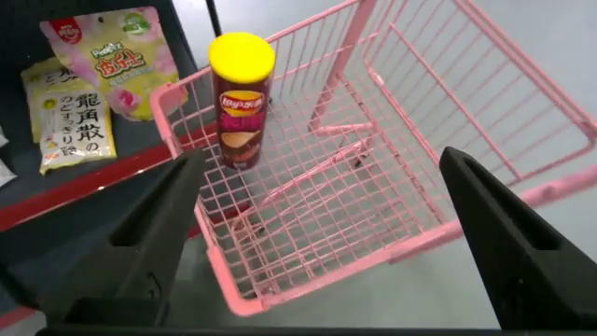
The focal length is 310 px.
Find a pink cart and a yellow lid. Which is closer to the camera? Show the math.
Pink cart: pixel (405, 78), depth ~ 132.3 cm
Yellow lid: pixel (241, 56), depth ~ 31.8 cm
Comparison: 31.8 < 132.3
Closer: yellow lid
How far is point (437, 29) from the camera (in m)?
1.480
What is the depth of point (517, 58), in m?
0.397
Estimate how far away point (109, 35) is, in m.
0.487
